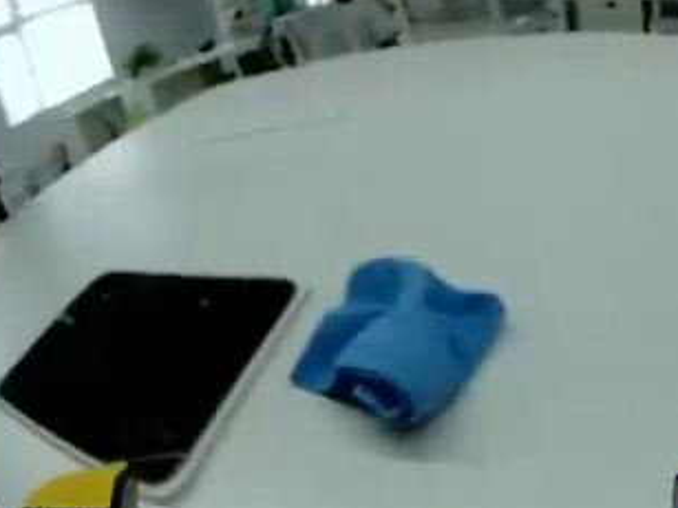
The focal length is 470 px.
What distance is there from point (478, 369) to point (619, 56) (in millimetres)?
745

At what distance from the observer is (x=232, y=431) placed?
21.4 cm

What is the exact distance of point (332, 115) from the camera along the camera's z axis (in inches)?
25.78

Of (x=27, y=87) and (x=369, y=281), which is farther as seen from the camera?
(x=27, y=87)

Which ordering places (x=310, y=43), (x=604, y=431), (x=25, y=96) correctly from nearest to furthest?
(x=604, y=431) → (x=310, y=43) → (x=25, y=96)

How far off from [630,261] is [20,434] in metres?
0.409

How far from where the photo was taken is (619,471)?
140 millimetres

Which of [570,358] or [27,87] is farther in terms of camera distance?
[27,87]

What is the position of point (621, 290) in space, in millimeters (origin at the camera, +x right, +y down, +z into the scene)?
(154, 19, 220)

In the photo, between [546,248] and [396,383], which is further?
[546,248]

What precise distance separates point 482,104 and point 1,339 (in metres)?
0.605

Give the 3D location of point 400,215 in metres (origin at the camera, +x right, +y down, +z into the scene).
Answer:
(0.047, -0.029, 0.350)

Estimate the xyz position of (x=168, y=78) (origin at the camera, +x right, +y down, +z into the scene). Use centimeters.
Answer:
(-161.9, -164.2, 395.1)

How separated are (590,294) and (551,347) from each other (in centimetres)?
4.7

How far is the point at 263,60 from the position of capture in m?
4.202

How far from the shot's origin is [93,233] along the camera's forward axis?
521 mm

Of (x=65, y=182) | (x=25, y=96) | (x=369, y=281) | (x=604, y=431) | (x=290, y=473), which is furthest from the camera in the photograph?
(x=25, y=96)

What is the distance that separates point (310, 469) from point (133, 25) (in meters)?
6.184

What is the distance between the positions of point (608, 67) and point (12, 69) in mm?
5324

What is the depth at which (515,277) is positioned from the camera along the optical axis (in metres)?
0.256

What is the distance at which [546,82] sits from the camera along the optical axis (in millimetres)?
582

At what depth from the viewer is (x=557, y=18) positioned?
7.978 feet

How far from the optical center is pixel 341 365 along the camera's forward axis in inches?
7.54
